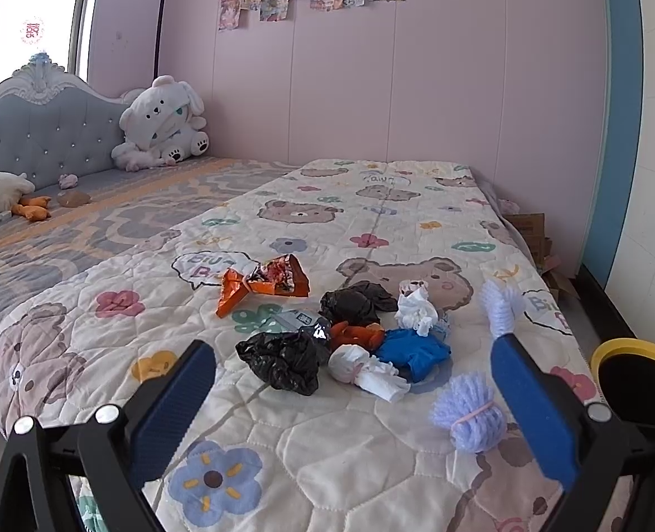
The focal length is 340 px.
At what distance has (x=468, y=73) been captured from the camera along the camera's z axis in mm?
1454

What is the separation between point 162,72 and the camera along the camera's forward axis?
2068 mm

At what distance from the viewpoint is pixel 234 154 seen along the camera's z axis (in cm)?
212.3

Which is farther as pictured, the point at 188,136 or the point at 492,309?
the point at 188,136

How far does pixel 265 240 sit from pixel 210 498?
0.578m

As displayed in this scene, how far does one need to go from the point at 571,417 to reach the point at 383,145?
1.876 metres

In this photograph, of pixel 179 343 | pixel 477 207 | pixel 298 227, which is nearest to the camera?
pixel 179 343

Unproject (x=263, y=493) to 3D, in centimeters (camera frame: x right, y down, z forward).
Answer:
(-5.1, 17.0, 21.2)

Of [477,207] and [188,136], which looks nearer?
[477,207]

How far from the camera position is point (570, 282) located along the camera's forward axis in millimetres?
1570

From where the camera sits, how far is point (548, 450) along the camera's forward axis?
0.212 feet

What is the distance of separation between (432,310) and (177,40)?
2.603 meters

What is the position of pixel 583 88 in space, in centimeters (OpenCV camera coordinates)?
(132.6, -91.0, 123.2)

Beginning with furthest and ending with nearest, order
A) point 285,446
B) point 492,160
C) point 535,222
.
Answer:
point 492,160, point 535,222, point 285,446

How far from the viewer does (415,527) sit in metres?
0.183

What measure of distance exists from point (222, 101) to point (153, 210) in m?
1.317

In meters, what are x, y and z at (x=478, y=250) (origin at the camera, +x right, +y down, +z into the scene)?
(0.329, -0.032, 0.698)

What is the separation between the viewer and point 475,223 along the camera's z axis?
0.870 m

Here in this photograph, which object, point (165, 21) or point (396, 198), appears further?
point (165, 21)

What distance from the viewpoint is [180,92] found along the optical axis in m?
1.827

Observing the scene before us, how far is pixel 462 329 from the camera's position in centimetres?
43.1

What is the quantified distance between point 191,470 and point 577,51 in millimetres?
2106

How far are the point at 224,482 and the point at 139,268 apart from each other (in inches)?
18.47
